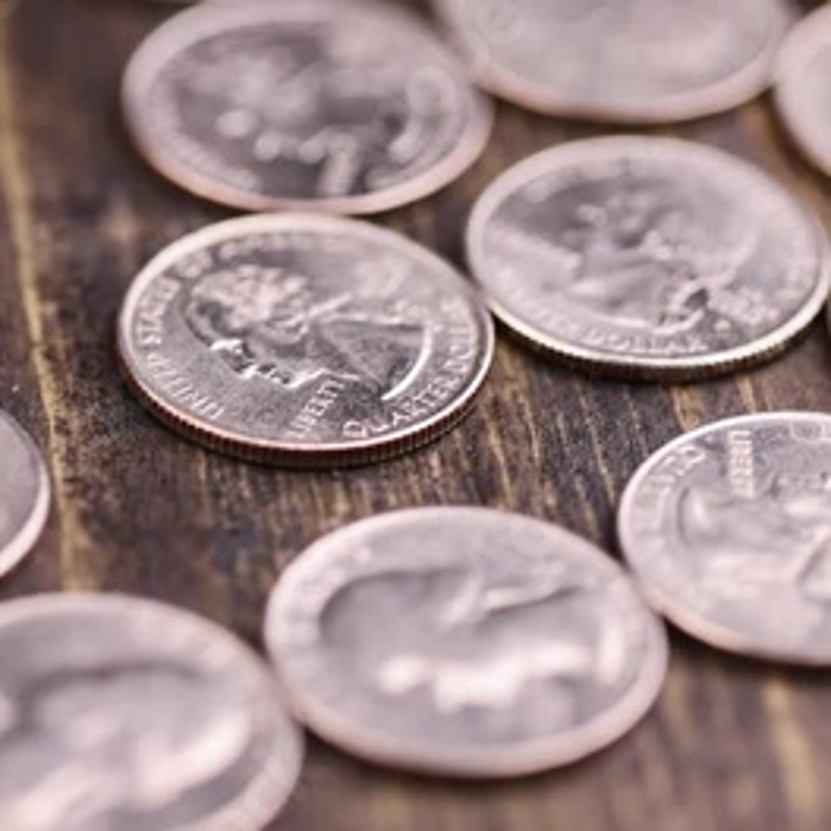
how big is the tarnished coin @ x=464, y=643 lengthwise
2.4 centimetres
How far back from the lens is the tarnished coin @ x=464, y=643?
18.6 centimetres
